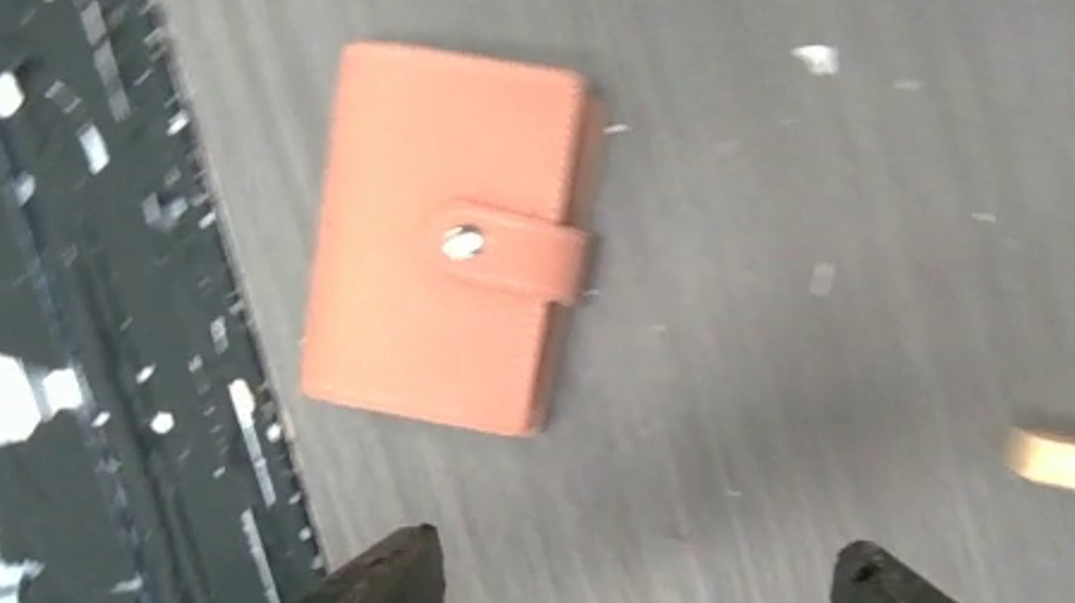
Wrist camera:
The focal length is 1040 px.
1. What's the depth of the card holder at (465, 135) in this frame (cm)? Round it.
~29 centimeters.
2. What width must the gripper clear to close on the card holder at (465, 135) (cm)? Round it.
~8 centimeters.
